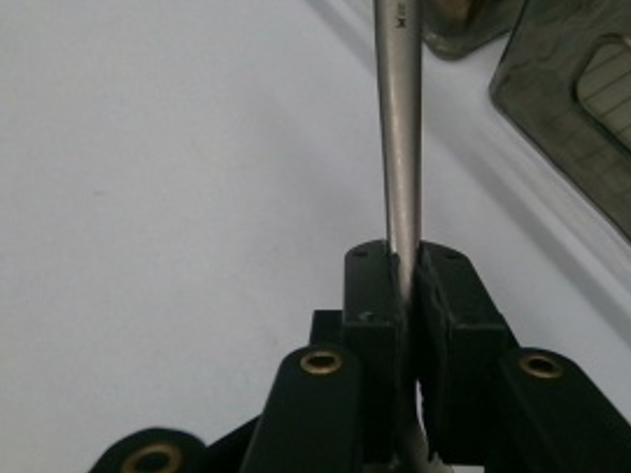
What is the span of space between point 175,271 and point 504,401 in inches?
5.46

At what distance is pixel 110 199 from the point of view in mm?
196

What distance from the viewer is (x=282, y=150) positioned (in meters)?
0.20

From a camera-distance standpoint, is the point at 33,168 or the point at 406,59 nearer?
the point at 406,59

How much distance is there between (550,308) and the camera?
172 millimetres

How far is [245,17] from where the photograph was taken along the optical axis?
23.8cm

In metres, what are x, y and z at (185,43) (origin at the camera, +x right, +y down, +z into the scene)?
(-0.058, -0.086, 0.232)

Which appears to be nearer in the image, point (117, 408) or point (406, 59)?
point (406, 59)

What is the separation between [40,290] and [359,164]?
123 millimetres

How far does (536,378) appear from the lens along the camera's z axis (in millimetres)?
64

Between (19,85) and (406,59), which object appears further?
(19,85)

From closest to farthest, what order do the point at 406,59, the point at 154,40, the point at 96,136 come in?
1. the point at 406,59
2. the point at 96,136
3. the point at 154,40

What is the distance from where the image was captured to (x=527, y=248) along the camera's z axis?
183 mm

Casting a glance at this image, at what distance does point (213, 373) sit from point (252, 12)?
0.546 feet

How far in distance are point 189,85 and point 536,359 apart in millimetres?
192

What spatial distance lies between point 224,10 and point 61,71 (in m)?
0.08

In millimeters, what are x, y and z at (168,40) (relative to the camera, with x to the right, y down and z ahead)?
(-65, -88, 233)

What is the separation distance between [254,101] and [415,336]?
0.509 feet

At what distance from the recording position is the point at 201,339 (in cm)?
17.1

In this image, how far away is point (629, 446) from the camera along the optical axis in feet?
0.17

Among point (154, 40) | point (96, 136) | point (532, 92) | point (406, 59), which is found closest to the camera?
point (406, 59)

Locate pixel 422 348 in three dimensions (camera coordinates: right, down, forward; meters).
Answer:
(0.018, 0.019, 0.083)

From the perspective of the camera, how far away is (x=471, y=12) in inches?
7.93
